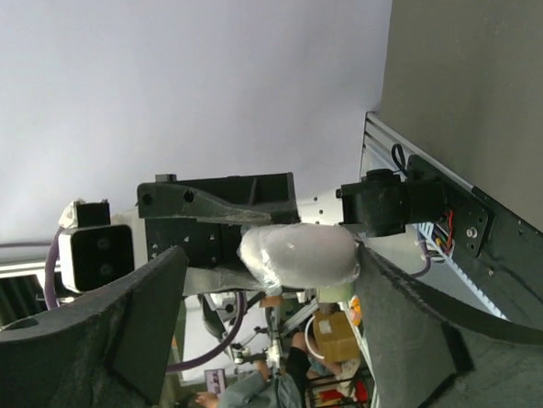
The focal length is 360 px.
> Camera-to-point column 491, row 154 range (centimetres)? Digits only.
41.6
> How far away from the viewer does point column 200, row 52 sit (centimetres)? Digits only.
65.4
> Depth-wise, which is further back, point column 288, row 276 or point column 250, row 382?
point column 250, row 382
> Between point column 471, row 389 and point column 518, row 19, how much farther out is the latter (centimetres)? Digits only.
29.8
